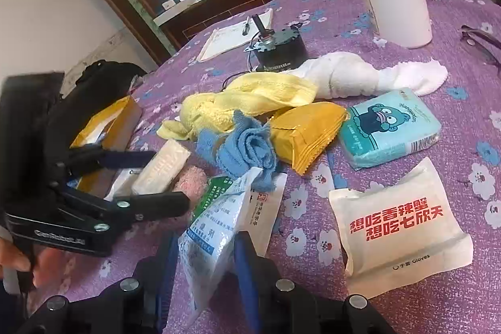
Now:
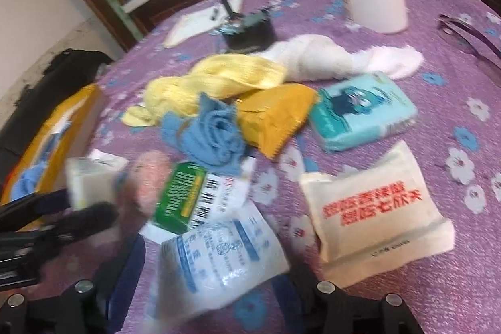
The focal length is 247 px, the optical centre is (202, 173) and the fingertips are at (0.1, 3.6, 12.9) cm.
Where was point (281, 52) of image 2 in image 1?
[312, 69]
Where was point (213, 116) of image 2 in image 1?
[247, 134]
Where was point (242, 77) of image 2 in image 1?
[275, 95]
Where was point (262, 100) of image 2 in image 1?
[294, 117]
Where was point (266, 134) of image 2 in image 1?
[298, 151]
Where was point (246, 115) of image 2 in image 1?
[279, 133]
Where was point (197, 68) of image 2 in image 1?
[231, 85]
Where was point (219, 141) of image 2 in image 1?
[253, 158]
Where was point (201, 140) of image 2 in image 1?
[236, 156]
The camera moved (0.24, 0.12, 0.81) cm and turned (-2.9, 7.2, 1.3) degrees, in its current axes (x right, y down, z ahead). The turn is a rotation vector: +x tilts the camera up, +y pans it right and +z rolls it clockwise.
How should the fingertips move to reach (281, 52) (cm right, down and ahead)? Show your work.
Match in image 1: (312, 69)
Lens distortion: too large to triangulate
Estimated depth ≈ 18.8 cm
Right of the camera ≈ 6.9 cm
Down from the camera ≈ -10.5 cm
Offset = (right, down, depth) - fingertips = (6.9, -10.5, 18.8) - (0.1, 3.6, 12.9) = (6.8, -14.1, 5.9) cm
Between the fingers? no
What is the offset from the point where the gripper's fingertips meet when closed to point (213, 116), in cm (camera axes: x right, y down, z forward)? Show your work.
Match in image 1: (247, 134)
Lens distortion: small
With the camera's turn undone = (247, 134) rotated by (2.9, -7.2, -1.3) degrees = (215, 121)
Shift in y = 121 - 116 = 5 px, too small to triangulate
Estimated depth ≈ 16.4 cm
Right of the camera = (x - centre x) · depth / focal length = (213 - 202) · 16.4 / 247 = 0.7 cm
Down from the camera = (y - centre y) · depth / focal length = (116 - 173) · 16.4 / 247 = -3.8 cm
Offset = (right, down, depth) - fingertips = (0.7, -3.8, 16.4) - (0.1, 3.6, 12.9) = (0.6, -7.4, 3.5) cm
Between the fingers? no
